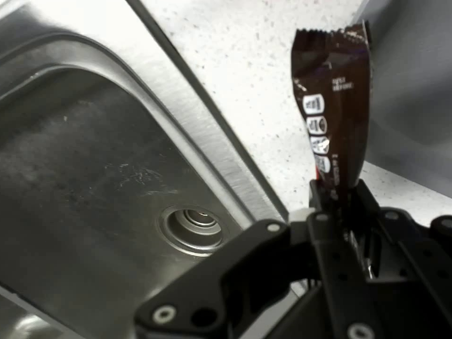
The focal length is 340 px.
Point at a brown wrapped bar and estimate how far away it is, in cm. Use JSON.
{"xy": [333, 108], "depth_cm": 12.6}
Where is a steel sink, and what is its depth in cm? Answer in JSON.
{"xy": [89, 155], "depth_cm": 42.8}
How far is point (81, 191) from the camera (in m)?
0.473
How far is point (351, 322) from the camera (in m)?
0.073
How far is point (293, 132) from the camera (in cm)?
23.4
